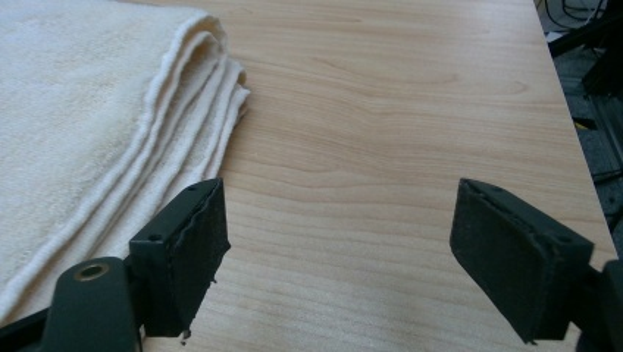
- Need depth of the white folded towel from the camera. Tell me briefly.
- Estimated at 14.1 cm.
